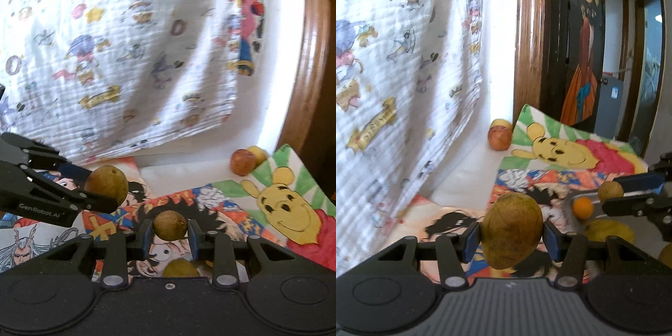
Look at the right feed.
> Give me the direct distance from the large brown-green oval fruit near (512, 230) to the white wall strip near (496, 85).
48.4cm
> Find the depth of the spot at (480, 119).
49.9cm
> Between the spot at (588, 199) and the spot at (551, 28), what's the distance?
61.3cm
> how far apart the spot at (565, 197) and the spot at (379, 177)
28.8cm
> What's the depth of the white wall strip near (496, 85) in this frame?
52.5cm
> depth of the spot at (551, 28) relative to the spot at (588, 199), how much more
26.2cm
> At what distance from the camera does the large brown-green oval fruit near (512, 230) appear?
13.5cm
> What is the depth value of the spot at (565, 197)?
32.5cm
